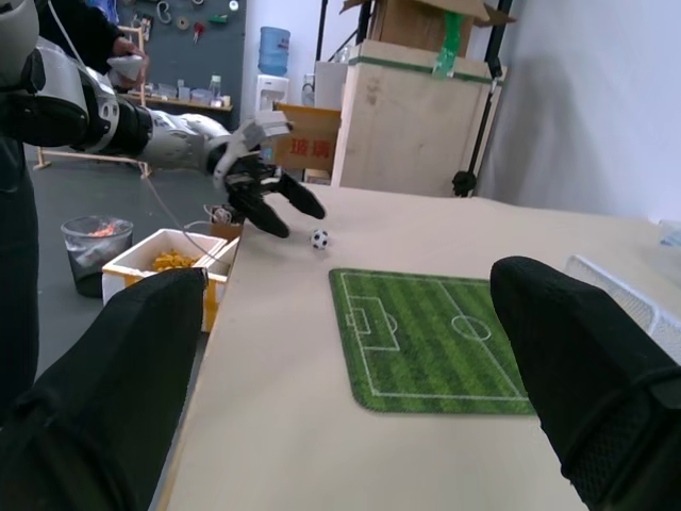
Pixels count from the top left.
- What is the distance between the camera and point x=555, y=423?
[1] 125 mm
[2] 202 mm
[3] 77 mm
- [3] 77 mm
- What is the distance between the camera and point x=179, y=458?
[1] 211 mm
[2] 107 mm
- [1] 211 mm
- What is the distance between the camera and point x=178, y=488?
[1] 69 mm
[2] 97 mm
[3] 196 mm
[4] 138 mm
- [3] 196 mm
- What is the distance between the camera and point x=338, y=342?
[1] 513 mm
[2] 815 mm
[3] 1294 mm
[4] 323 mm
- [4] 323 mm
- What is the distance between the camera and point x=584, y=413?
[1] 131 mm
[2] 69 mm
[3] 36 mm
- [2] 69 mm
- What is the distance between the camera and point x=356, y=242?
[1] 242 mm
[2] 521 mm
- [2] 521 mm
